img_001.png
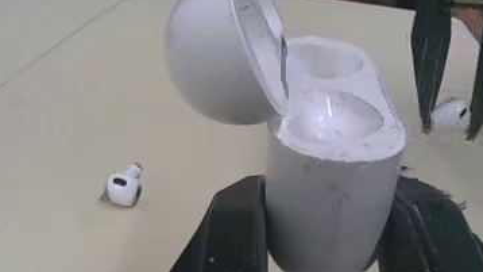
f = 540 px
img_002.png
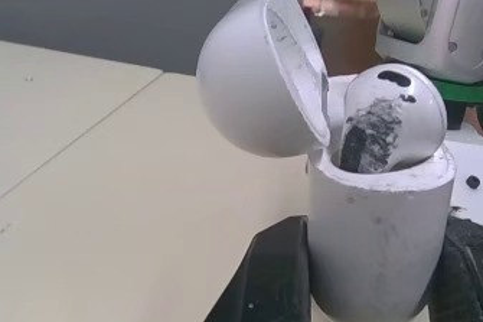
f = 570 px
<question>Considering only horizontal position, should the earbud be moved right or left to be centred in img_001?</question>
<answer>right</answer>
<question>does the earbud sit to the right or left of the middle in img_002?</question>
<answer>right</answer>
